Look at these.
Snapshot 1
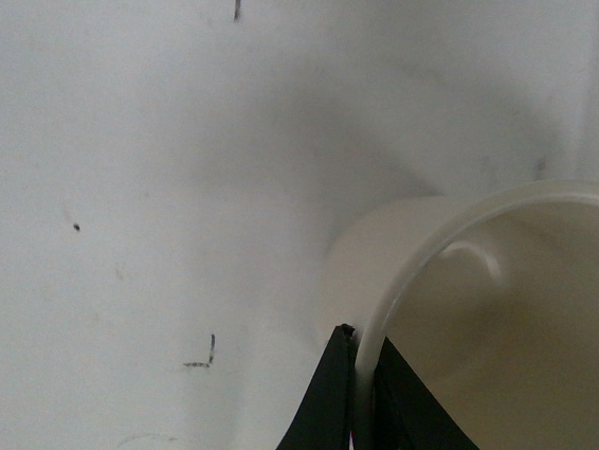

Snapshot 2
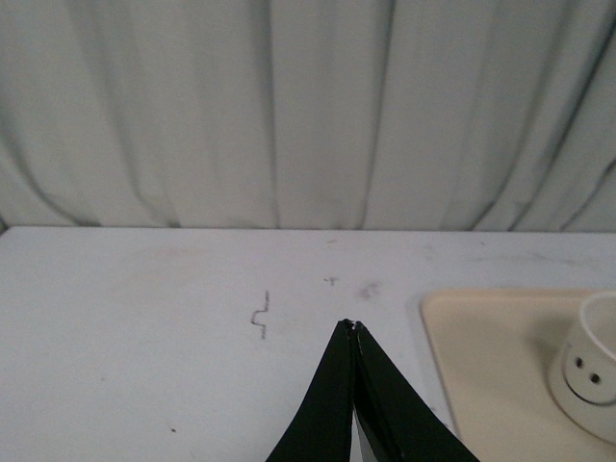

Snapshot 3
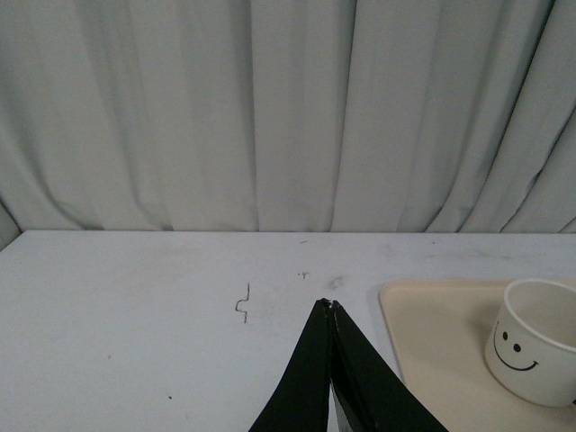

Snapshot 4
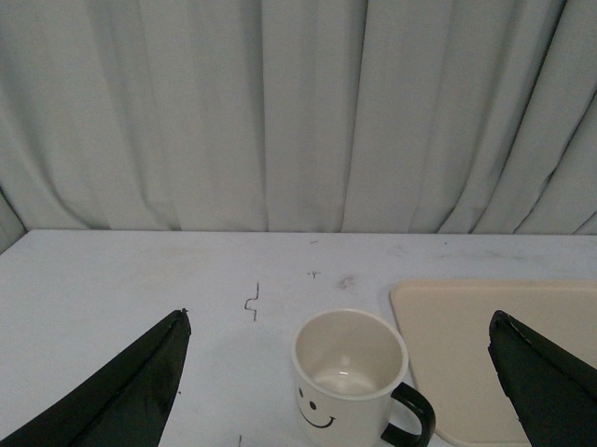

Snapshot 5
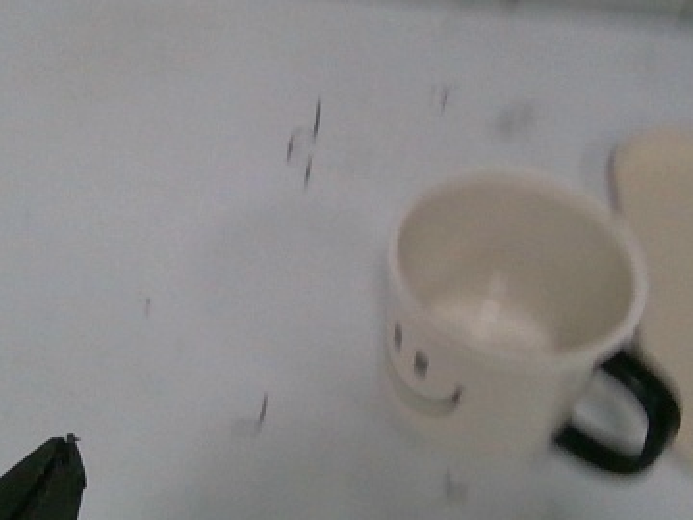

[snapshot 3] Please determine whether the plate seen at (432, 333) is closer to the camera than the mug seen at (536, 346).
no
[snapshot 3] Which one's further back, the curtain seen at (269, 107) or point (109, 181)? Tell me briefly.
Point (109, 181), I'd say.
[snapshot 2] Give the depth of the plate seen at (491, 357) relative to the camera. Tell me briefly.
Roughly 37.0 centimeters from the viewpoint.
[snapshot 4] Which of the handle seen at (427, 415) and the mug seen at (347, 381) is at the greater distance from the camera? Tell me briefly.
The mug is farther.
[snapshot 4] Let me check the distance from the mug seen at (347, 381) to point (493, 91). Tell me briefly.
The distance is about 39.5 centimeters.
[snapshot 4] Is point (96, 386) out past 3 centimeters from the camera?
yes
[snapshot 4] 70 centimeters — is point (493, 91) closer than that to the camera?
yes
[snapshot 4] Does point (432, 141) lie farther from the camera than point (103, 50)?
yes
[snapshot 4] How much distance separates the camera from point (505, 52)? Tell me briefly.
About 44.2 centimeters.
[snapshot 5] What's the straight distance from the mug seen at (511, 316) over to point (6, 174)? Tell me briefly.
Estimated: 28.4 centimeters.
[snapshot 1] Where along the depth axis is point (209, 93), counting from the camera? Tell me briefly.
Roughly 18.0 centimeters.
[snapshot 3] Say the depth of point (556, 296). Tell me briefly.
36.1 centimeters or so.
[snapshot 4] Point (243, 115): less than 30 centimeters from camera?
no
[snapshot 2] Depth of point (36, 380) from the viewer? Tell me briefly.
35.2 centimeters from the camera.
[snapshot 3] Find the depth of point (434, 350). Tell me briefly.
Roughly 39.3 centimeters.
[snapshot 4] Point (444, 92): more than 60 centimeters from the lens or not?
no
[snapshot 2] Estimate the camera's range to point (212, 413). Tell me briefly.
Depth: 32.2 centimeters.
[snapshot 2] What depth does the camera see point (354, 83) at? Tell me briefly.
It's roughly 40.6 centimeters from the lens.
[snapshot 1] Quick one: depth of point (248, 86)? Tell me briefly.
Looks like 17.9 centimeters.
